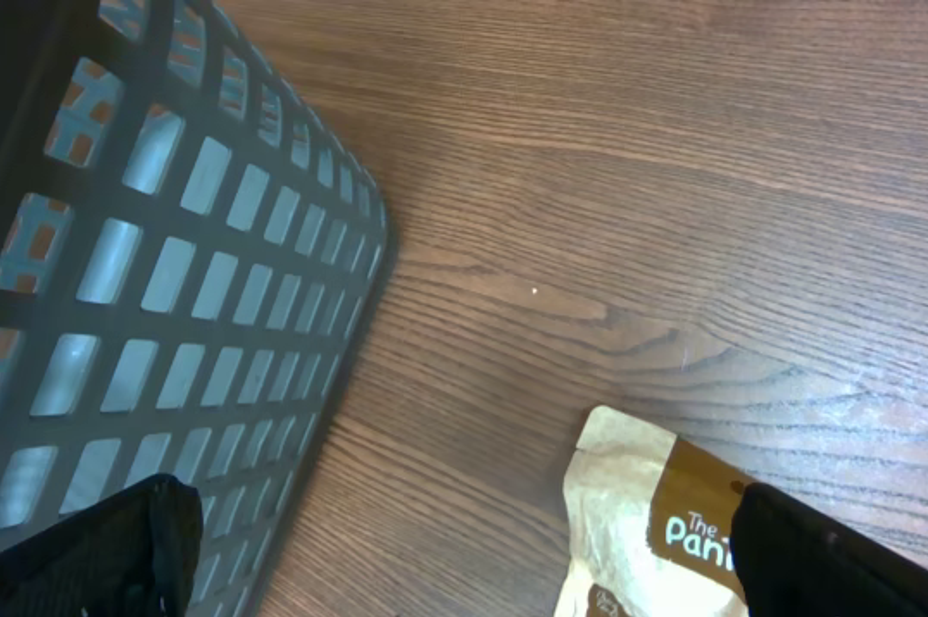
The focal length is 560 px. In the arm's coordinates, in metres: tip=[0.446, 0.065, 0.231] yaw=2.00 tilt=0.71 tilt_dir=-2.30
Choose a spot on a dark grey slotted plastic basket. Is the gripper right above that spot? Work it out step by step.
Dark grey slotted plastic basket: at (150, 238)
Where the gripper would land: (586, 446)
Error right in the picture ≈ -0.114 m
Error up in the picture ≈ 0.069 m
Picture right, in the arm's axes = (cos(yaw), sin(yaw)) = (cos(2.00), sin(2.00)) = (-0.416, 0.909)
Picture up, in the arm's axes = (-sin(yaw), cos(yaw)) = (-0.909, -0.416)
Move = error right * picture right + error up * picture up = -0.114 * (-0.416, 0.909) + 0.069 * (-0.909, -0.416) = (-0.015, -0.132) m
Target = tip + move = (0.446, 0.065) + (-0.015, -0.132) = (0.431, -0.067) m
Length of the move = sqrt((-0.015)^2 + (-0.132)^2) = 0.133 m
Lined up (within 0.02 m)? 0.133 >= 0.02, so no
